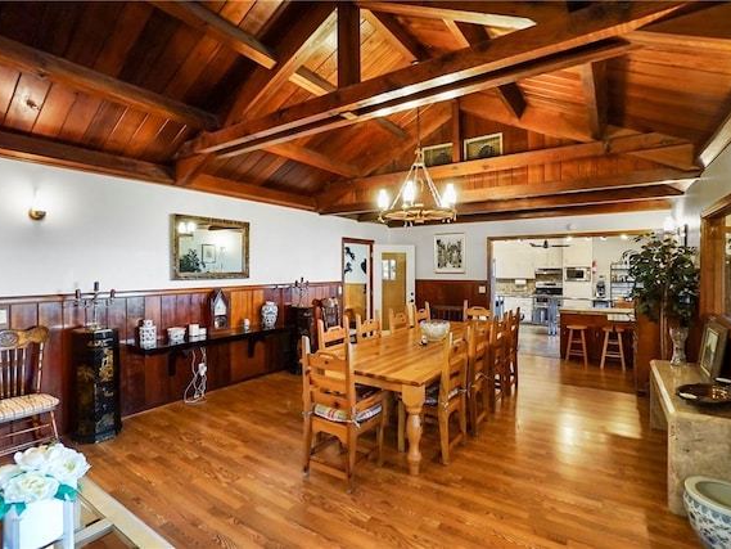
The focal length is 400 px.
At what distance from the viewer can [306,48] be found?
10.1 ft

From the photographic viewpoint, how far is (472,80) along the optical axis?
8.04 feet

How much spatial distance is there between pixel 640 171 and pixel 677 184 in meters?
0.78

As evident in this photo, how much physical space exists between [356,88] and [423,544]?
2830 millimetres

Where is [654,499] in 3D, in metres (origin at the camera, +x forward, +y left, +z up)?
(2.47, -1.83, -1.42)

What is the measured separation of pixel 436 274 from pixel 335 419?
18.6 ft

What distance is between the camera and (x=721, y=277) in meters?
3.09

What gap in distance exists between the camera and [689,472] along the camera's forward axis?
226 cm

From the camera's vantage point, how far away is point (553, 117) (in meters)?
4.15

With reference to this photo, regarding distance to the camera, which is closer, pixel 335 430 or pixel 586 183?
pixel 335 430

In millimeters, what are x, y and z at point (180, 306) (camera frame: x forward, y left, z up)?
(4533, 2100, -365)

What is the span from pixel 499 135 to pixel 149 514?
4965mm

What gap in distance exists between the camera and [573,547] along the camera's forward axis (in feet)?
6.78

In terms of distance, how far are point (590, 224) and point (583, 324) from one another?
5.69 feet

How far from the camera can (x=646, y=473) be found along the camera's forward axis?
9.13 feet

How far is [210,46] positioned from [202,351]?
3212 mm

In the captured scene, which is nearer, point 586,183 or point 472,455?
point 472,455

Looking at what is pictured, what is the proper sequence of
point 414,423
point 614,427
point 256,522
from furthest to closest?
point 614,427
point 414,423
point 256,522

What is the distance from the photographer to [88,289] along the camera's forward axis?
3777 millimetres

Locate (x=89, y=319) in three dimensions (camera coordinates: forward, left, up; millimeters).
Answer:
(3791, 2615, -426)

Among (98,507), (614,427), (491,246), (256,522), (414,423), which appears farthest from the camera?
(491,246)

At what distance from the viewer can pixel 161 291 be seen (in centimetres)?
435
